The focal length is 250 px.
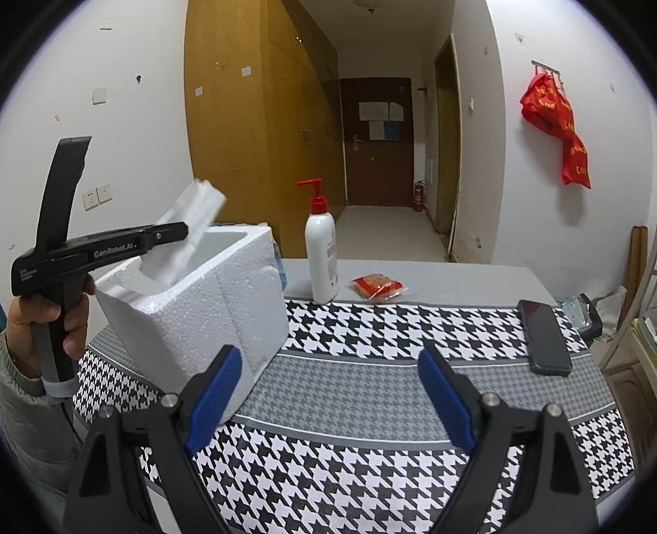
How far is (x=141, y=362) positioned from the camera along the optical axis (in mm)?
235

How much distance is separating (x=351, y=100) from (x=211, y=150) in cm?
270.7

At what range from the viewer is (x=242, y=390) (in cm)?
25.1

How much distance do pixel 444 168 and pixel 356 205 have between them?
5.759 feet

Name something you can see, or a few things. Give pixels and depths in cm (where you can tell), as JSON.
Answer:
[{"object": "white foam box", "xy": [230, 296], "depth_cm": 22.6}, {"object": "houndstooth tablecloth", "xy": [370, 329], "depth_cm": 35.8}, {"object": "white pump bottle", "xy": [322, 255], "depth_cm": 37.7}, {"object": "folded white soft pack", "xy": [193, 218], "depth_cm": 21.8}, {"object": "black phone", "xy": [544, 337]}, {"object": "red packet", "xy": [376, 286], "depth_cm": 41.3}]

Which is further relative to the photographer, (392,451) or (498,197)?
(498,197)

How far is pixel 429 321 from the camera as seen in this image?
35.7cm

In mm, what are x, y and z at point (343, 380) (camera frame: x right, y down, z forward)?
(17, 120, 282)

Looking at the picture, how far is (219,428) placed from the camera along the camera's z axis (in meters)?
0.225

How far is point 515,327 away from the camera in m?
0.316

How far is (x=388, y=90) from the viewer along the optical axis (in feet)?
9.248

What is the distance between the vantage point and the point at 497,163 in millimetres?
1013

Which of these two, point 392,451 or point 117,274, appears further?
point 117,274

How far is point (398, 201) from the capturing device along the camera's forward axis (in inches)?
144.47

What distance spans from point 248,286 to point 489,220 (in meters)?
1.431

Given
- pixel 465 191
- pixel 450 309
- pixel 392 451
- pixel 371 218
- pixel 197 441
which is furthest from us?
pixel 371 218

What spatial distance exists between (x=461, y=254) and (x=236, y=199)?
5.523ft

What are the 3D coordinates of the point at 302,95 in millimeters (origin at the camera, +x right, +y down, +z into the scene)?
(-217, -1496, 1639)
